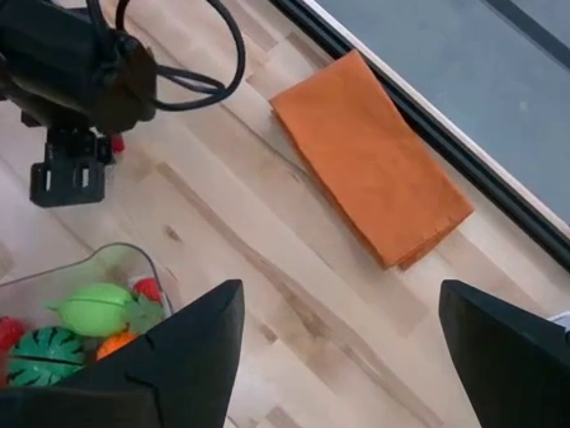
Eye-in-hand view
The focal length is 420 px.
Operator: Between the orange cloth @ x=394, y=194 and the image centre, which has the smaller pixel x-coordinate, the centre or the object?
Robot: The centre
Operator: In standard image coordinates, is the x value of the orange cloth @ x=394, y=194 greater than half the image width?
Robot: Yes
